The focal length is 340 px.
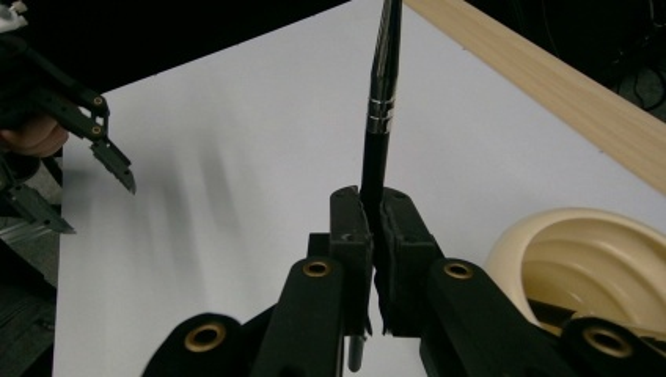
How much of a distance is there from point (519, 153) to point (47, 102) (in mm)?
383

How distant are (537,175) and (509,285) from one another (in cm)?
18.6

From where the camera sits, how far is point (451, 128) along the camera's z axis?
35.3 centimetres

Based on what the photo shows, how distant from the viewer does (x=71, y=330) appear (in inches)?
11.24

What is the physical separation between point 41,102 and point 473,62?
41.8 centimetres

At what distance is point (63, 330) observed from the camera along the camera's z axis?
286 mm

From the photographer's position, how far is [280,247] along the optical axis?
0.990 feet

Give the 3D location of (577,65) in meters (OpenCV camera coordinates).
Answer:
(0.856, -0.431, 1.184)

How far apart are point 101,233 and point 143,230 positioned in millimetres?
47

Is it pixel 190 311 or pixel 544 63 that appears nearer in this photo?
pixel 190 311

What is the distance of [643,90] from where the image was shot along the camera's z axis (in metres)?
1.201

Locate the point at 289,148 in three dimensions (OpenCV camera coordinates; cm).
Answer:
(-4.6, -4.3, 37.1)

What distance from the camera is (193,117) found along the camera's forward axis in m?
0.423

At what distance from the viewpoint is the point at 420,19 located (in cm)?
47.4

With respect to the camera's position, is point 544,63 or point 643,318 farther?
point 544,63

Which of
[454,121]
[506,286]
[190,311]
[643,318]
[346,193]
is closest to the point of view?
[346,193]

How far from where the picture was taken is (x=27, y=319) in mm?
352

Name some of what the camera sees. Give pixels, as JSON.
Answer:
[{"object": "black pen", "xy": [380, 118]}]
